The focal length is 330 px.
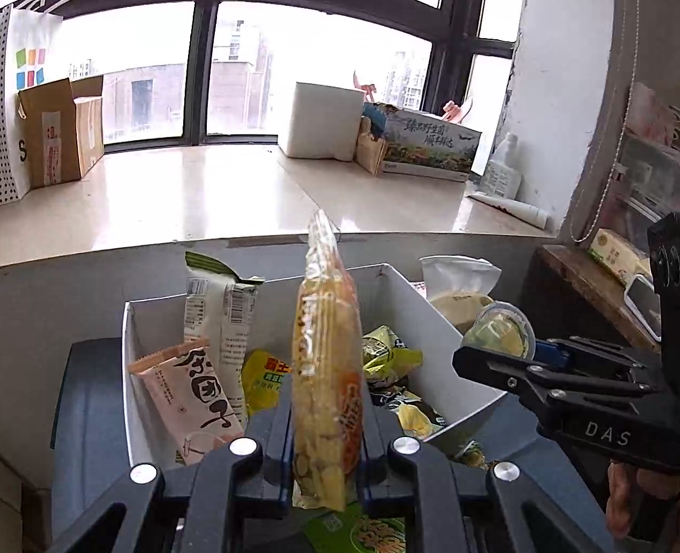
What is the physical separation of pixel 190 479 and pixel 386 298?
0.342 metres

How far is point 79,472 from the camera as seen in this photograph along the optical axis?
0.657 feet

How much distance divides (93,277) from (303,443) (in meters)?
0.363

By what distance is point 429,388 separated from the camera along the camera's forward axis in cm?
33.8

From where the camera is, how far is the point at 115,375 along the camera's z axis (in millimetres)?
312

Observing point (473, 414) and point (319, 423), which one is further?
point (473, 414)

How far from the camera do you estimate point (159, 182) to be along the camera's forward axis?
1.594 feet

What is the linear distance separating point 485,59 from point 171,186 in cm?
93.8

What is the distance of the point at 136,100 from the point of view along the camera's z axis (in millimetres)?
642

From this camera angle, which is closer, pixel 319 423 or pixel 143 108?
pixel 319 423

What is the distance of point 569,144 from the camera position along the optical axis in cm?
56.7

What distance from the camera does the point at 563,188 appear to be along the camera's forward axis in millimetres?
607

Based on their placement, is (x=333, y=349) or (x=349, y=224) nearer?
(x=333, y=349)

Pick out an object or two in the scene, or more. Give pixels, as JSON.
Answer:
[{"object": "clear-wrapped rice cracker pack", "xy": [324, 355]}]

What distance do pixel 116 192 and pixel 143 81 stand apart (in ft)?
1.399

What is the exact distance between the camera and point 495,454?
0.311 metres

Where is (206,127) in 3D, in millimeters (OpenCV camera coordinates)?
(-345, -399, 758)

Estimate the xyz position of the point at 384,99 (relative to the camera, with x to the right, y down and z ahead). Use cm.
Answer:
(14.2, -55.4, 91.9)
